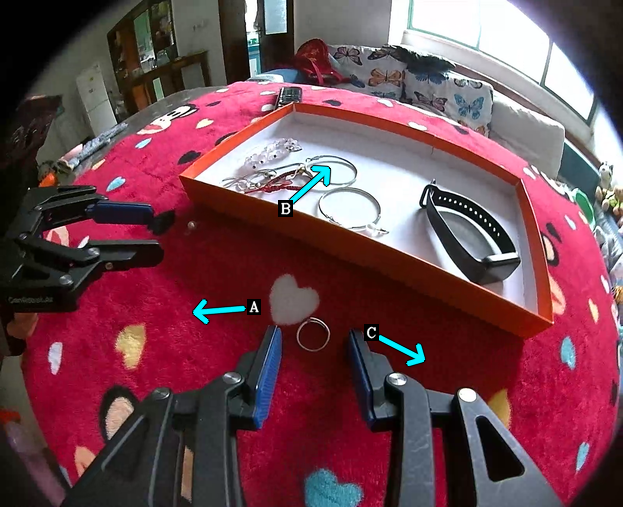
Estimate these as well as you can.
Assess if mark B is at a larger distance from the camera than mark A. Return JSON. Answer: {"answer": true}
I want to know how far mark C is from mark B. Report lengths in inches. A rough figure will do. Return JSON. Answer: {"answer_in": 7}
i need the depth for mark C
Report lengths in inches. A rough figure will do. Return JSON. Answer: {"answer_in": 5}
